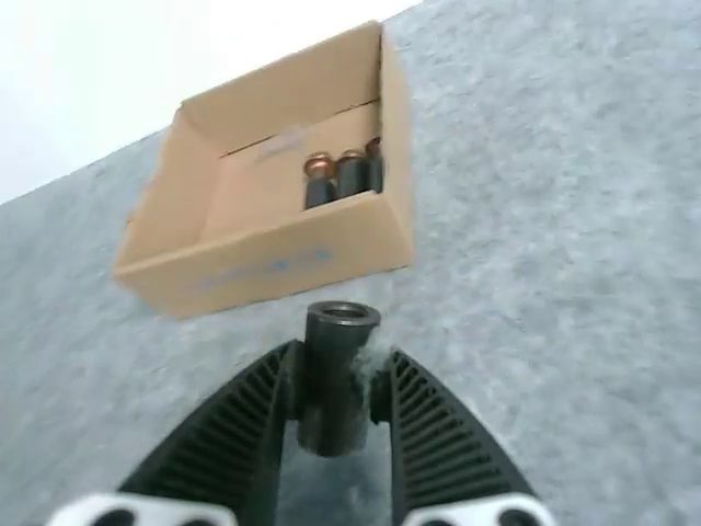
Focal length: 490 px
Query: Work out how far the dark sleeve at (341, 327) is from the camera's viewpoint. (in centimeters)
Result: 12 cm
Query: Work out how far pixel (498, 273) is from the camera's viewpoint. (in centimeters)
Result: 21 cm
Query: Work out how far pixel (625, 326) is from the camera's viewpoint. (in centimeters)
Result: 17 cm
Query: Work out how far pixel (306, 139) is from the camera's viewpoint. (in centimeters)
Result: 34 cm
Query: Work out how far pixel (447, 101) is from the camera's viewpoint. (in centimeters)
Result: 30 cm
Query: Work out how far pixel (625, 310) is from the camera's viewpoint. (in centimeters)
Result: 18 cm
